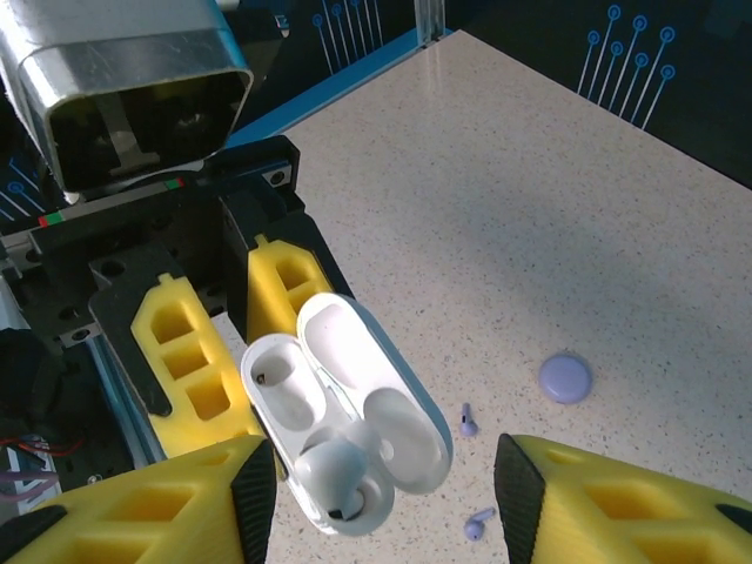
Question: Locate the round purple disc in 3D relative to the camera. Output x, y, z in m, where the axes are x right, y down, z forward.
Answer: (0.184, 0.088, 0.449)

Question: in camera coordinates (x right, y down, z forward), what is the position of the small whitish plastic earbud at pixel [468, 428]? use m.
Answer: (0.088, 0.138, 0.449)

